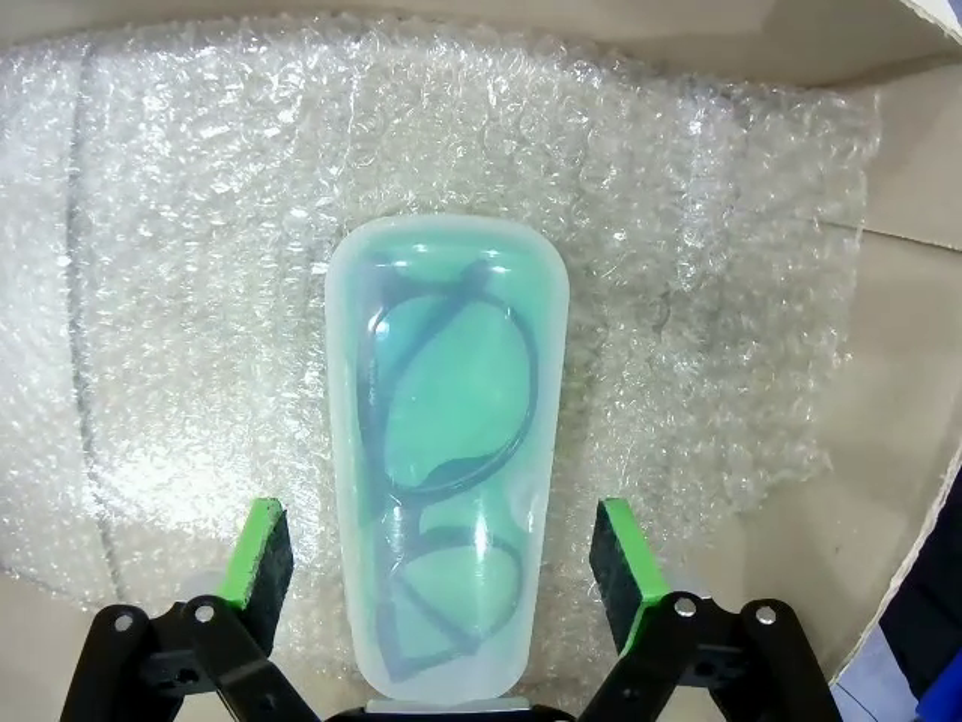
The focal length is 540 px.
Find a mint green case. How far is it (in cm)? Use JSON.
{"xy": [445, 304], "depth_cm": 13.5}
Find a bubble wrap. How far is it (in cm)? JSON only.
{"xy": [188, 166], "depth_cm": 13.7}
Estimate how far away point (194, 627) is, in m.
0.085
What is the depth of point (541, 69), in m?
0.129
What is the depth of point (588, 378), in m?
0.155
